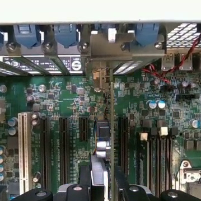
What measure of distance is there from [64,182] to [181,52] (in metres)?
0.17

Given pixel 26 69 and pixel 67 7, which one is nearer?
pixel 67 7

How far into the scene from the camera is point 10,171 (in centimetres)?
22.7

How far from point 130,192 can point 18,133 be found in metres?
0.16

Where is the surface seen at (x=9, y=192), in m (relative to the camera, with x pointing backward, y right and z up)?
(-0.222, -0.095, -0.097)

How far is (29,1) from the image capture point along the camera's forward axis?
7.8 centimetres

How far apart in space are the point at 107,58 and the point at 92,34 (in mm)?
16

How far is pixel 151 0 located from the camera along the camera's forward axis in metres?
0.08

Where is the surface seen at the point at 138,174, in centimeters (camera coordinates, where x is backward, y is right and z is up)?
(-23.6, 4.0, -7.9)

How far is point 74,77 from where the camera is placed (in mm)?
231

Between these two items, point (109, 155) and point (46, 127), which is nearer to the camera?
point (109, 155)

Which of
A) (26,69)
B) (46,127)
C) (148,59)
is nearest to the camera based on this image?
(148,59)

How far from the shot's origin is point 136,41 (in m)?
0.12

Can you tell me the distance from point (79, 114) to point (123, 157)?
0.211 ft

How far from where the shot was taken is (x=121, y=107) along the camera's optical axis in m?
0.23

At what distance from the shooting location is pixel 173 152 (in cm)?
23.9

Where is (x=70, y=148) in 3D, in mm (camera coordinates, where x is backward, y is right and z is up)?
(-232, -32, -51)

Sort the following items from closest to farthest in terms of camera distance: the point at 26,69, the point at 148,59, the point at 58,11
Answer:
the point at 58,11 → the point at 148,59 → the point at 26,69

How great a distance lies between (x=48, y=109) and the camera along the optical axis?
0.23m

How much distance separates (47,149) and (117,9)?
179mm

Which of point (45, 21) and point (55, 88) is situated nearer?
point (45, 21)

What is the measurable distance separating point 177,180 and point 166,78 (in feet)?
0.36

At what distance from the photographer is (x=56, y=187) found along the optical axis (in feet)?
0.76
